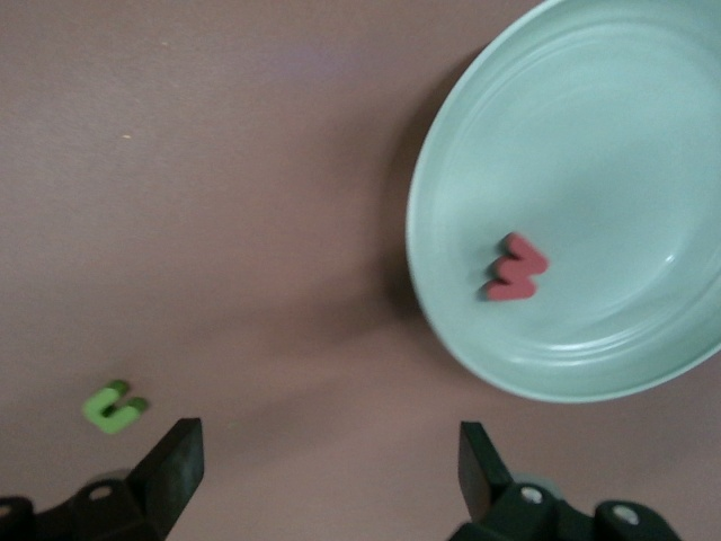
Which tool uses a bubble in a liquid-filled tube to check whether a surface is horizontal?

A spirit level

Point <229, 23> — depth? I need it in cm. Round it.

around 18 cm

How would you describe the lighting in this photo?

The lighting is soft and rather dim, with a dark shadow beside the plate.

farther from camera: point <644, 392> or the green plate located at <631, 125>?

point <644, 392>

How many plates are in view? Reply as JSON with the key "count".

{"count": 1}

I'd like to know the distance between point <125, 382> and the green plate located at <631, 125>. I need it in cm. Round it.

around 29 cm

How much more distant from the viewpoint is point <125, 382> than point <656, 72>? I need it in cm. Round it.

around 4 cm

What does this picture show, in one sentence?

A robot gripper's black jaws are above a brownish surface with a pale mint-green plate holding a small red letter-shaped piece, and a small green U-shaped piece lies off the plate.

